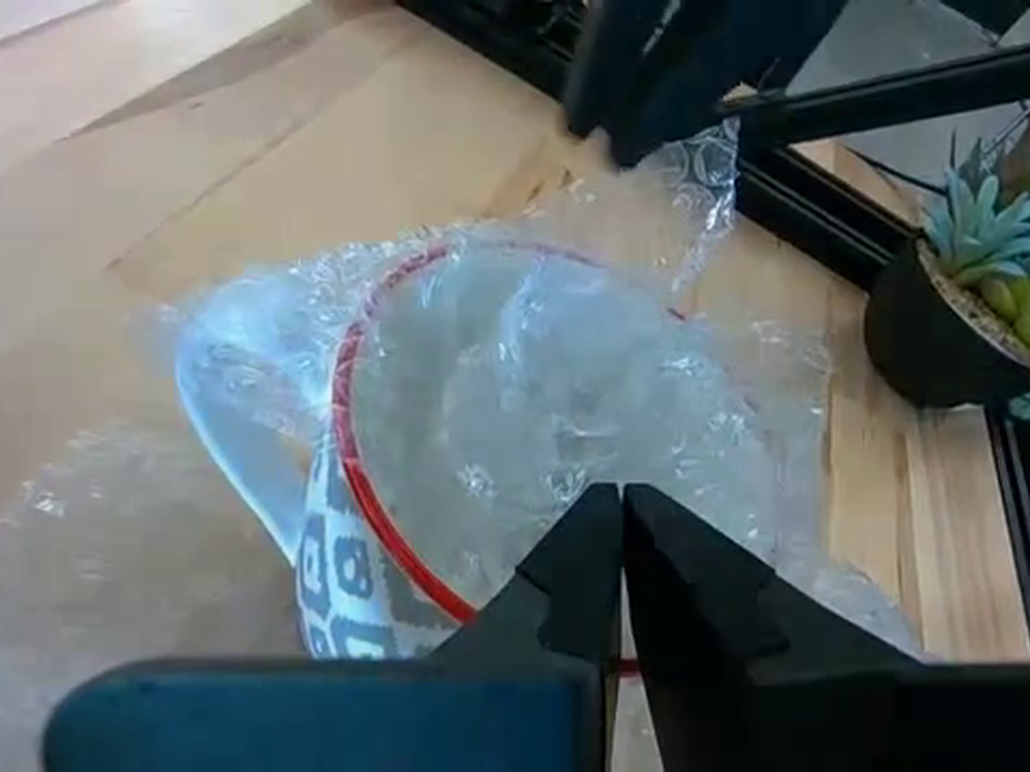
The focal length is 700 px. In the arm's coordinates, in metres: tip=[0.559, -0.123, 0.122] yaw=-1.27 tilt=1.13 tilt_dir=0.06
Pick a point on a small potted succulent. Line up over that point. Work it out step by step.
Small potted succulent: at (977, 322)
Where the gripper would land: (407, 710)
Offset right in the image ~ 0.222 m
Offset up in the image ~ 0.181 m
Image right, in the arm's axes = (cos(yaw), sin(yaw)) = (cos(-1.27), sin(-1.27)) = (0.296, -0.955)
Image up, in the arm's axes = (-sin(yaw), cos(yaw)) = (0.955, 0.296)
Move = offset right * image right + offset up * image up = 0.222 * (0.296, -0.955) + 0.181 * (0.955, 0.296) = (0.239, -0.158) m
New position = tip + move = (0.559, -0.123) + (0.239, -0.158) = (0.798, -0.281) m
Distance to move = sqrt(0.239**2 + (-0.158)**2) = 0.287 m
Lined up already (within 0.02 m)? 0.287 >= 0.02, so no
